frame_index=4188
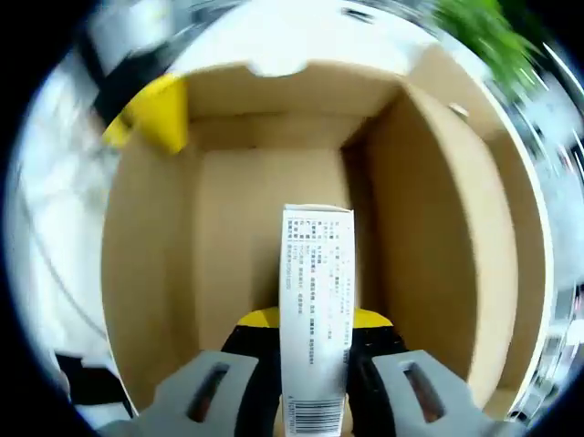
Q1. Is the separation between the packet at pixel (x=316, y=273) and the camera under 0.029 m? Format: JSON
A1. {"estimate": false}

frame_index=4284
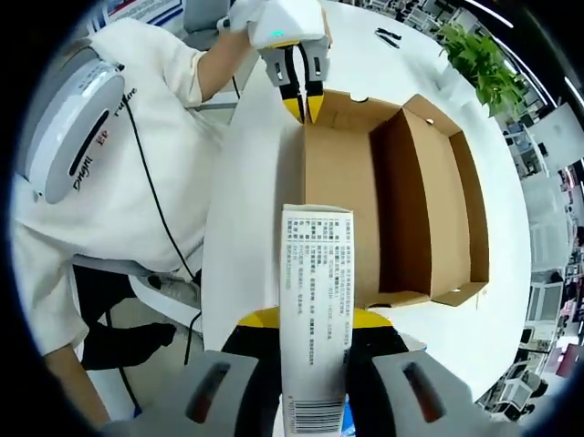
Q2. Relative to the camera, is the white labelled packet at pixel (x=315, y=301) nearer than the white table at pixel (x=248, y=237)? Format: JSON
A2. {"estimate": true}

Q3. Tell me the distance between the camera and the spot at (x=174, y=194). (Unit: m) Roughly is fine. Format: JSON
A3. {"estimate_m": 0.24}

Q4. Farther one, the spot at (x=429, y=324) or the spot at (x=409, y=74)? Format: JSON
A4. {"estimate": "spot at (x=409, y=74)"}

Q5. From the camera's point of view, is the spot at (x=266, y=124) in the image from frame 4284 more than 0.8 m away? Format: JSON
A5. {"estimate": false}

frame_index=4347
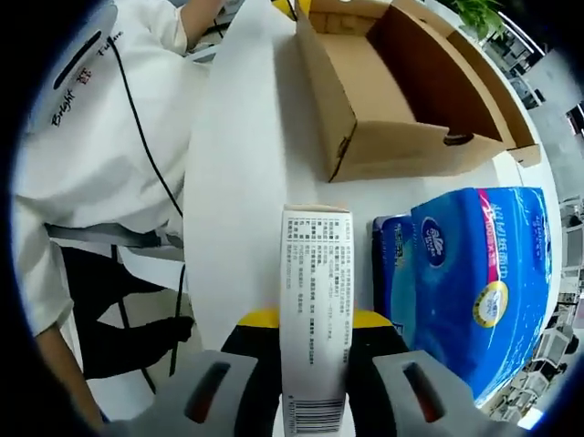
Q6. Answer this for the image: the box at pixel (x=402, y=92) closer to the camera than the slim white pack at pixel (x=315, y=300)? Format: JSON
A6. {"estimate": false}

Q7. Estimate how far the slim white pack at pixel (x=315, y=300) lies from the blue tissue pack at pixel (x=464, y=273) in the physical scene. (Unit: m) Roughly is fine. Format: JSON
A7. {"estimate_m": 0.06}

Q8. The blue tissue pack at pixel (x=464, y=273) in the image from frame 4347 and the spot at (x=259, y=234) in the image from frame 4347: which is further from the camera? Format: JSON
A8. {"estimate": "spot at (x=259, y=234) in the image from frame 4347"}

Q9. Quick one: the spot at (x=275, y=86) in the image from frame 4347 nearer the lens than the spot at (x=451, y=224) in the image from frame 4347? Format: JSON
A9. {"estimate": false}

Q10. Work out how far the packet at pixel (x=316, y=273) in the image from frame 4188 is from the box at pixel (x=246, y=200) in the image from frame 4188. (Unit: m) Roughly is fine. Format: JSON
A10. {"estimate_m": 0.10}

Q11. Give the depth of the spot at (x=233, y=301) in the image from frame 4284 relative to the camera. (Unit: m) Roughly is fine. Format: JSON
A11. {"estimate_m": 0.24}

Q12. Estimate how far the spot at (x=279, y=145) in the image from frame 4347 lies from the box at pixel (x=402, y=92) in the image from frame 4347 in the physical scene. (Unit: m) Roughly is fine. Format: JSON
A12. {"estimate_m": 0.18}

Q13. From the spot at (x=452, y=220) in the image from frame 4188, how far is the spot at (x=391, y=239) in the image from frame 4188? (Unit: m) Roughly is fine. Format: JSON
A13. {"estimate_m": 0.06}

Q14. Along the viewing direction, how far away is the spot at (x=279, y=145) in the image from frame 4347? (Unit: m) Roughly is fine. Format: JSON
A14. {"estimate_m": 0.17}

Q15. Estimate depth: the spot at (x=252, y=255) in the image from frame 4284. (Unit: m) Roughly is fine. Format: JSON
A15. {"estimate_m": 0.26}

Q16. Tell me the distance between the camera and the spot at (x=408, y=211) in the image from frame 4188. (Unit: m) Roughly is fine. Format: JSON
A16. {"estimate_m": 0.11}

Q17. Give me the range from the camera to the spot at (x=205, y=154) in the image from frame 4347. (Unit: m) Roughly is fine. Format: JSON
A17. {"estimate_m": 0.17}

